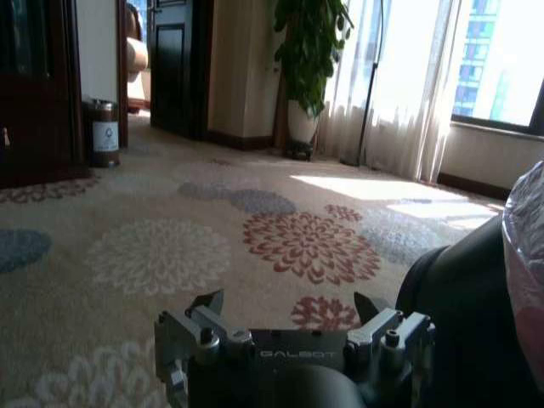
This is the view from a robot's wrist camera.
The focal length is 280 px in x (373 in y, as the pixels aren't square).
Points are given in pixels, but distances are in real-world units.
> Distance, point 436,236 to point 479,177?
1.72 m
> What's the 3D distance point 31,139 to point 31,326?
0.89 m
> From the camera, how far is point 399,217?
1.60 m
> What's the depth to point 436,236?
1.40 m
